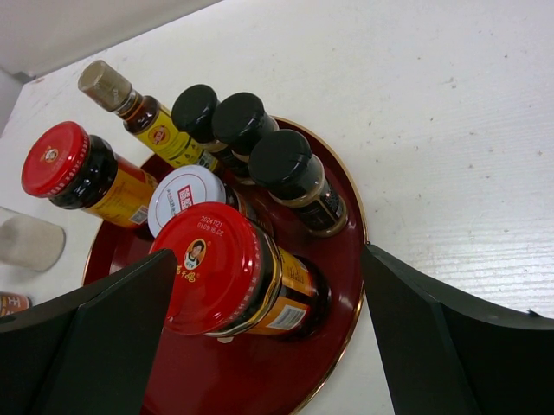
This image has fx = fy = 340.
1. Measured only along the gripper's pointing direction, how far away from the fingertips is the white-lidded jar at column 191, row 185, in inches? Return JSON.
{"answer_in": 3.5}
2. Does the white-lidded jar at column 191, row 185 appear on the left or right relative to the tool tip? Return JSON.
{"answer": "left"}
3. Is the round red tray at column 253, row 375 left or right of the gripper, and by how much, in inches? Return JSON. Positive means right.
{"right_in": -0.6}
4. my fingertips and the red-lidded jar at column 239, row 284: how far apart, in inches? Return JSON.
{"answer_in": 0.7}
